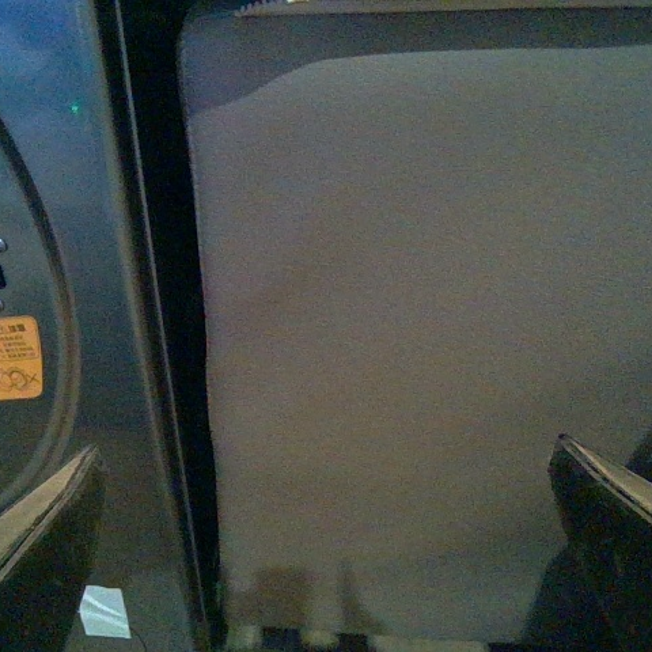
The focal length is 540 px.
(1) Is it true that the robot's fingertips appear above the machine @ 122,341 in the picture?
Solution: no
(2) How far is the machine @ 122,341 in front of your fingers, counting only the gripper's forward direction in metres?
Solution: 0.196
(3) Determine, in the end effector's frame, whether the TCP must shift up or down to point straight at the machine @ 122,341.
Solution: down
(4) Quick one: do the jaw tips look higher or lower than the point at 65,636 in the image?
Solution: higher
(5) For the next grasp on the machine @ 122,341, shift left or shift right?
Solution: left
